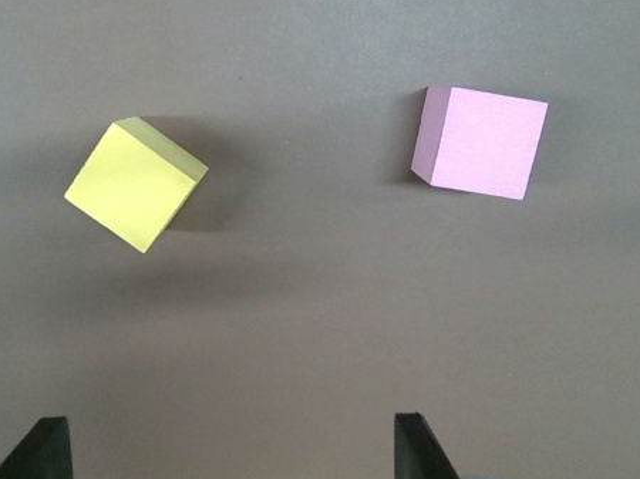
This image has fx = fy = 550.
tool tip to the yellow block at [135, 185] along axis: 191 millimetres
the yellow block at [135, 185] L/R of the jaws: left
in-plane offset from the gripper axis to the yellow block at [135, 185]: left 72 millimetres; up 61 millimetres
